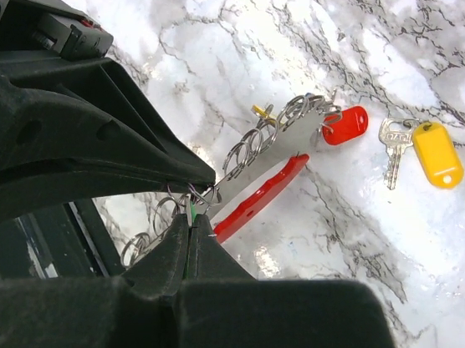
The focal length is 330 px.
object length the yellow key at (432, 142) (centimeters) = 5.0
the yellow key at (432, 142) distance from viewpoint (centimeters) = 23.0
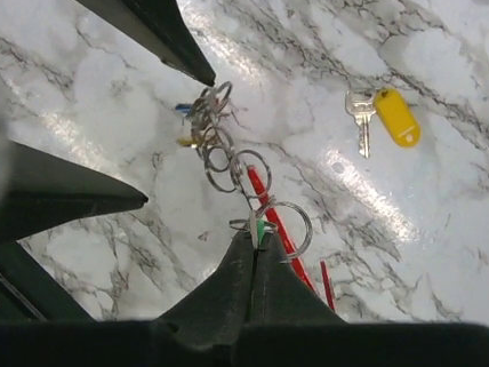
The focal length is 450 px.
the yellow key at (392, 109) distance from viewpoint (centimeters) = 34.1
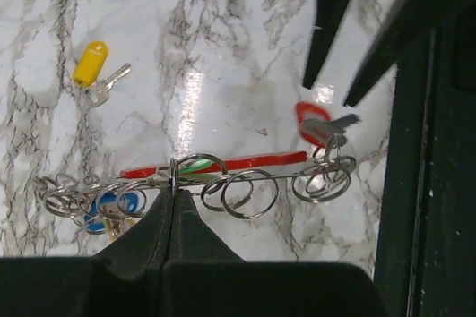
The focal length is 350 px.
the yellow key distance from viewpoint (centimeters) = 33.1
